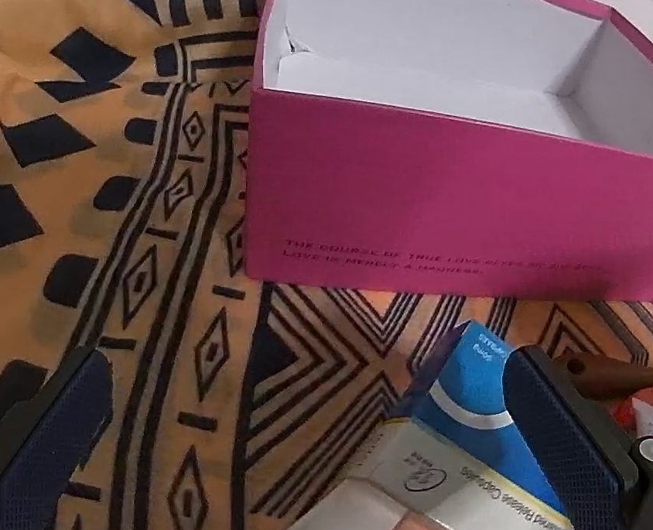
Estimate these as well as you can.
Compute the depth difference, point column 5, row 86 minus point column 425, row 141. Measure in mm. Digits only.
=> 147
Checking: how far is point column 36, row 316 from my camera right now? Measure in mm. Digits only.
=> 194
What's the depth of point column 130, row 135 in this frame? Measure in mm. Digits only.
=> 295
